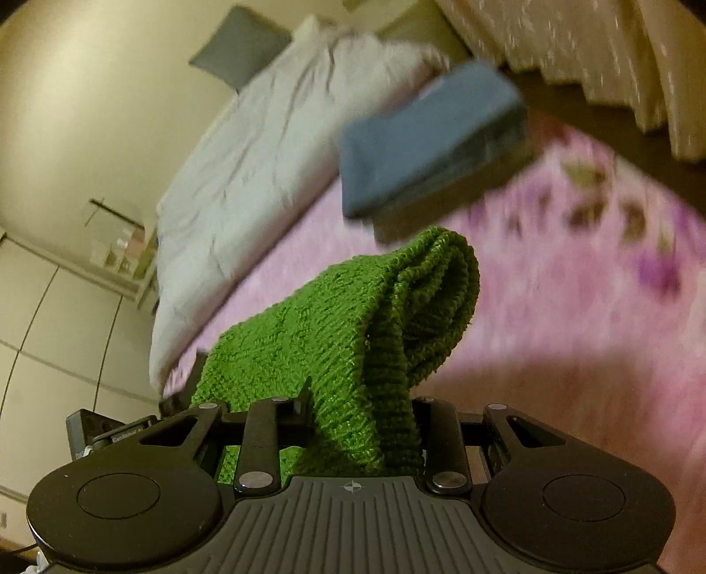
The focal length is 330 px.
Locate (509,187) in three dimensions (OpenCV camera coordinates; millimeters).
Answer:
(215, -163, 398)

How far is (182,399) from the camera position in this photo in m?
0.91

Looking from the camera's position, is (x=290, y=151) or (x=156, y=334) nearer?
(x=290, y=151)

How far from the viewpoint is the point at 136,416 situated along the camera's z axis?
1703 mm

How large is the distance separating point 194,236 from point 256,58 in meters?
1.00

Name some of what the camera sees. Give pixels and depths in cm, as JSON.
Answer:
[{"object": "white duvet", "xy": [247, 177], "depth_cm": 108.5}]

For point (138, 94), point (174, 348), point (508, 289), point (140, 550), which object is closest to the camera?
point (140, 550)

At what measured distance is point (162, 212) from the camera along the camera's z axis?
152.3cm

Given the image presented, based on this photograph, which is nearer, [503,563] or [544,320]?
[503,563]

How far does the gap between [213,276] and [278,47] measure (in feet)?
4.25

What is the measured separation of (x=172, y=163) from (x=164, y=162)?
0.05m

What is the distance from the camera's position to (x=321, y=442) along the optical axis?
0.301 feet

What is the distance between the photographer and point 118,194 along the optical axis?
67.42 inches

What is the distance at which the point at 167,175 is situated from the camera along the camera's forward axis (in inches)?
68.46

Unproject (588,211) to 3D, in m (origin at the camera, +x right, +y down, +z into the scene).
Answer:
(0.272, -0.109, 0.299)

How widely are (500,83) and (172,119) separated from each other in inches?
74.40

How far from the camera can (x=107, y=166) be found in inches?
61.18

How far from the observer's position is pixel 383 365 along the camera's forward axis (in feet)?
0.31
